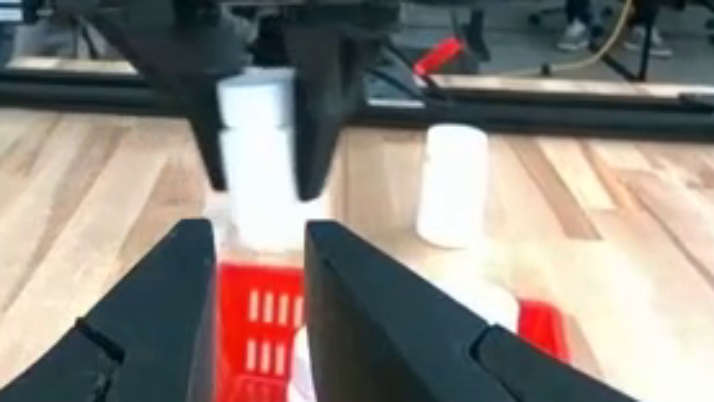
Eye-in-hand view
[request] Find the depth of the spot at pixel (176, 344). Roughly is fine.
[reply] ~7 cm
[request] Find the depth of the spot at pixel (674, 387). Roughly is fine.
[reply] ~44 cm
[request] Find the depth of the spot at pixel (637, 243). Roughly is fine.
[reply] ~58 cm
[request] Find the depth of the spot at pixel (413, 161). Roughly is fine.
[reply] ~70 cm
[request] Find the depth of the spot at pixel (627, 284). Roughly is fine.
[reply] ~53 cm
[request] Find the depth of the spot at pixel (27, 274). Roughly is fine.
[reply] ~47 cm
